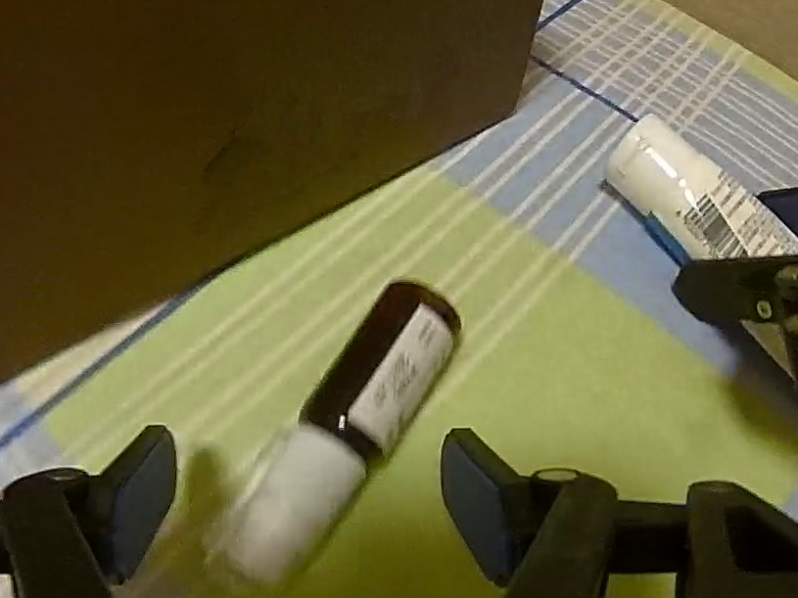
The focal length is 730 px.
Question: Depth of the small bottle at pixel (384, 373) from the viewer in centimeters?
Answer: Close to 17.4 cm.

Question: The small bottle at pixel (384, 373) length in centimeters?
Answer: Approximately 8.4 cm.

Question: Determine whether the small bottle at pixel (384, 373) is wider than 1 cm. True or false?
Answer: True.

